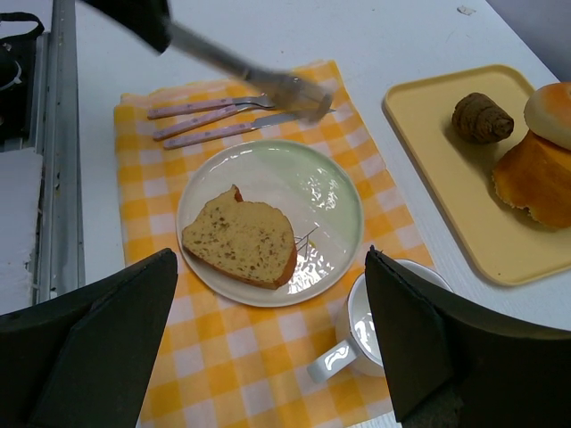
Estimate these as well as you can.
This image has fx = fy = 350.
> What depth does the camera see the spot at pixel (36, 317) at? Use inches. Number only.
3.0
> Depth estimate for the cutlery at (209, 120), please. Use inches. Number only.
18.3
> Depth comparison between the spot at pixel (474, 399) and the spot at pixel (168, 412): which is farther?
spot at pixel (168, 412)
> If you measured from the camera, would the spot at pixel (276, 119) or the spot at pixel (25, 401) be closer?
spot at pixel (25, 401)
> Of the spot at pixel (370, 279) and the spot at pixel (344, 271), which is a longer way from the camera?
spot at pixel (344, 271)
> The spot at pixel (25, 401) is how far from the cutlery at (209, 120)? Use inches. Number only.
17.2
> Quick check: how far is the spot at pixel (370, 279) from the spot at pixel (474, 399)? Use inches. Number only.
3.0
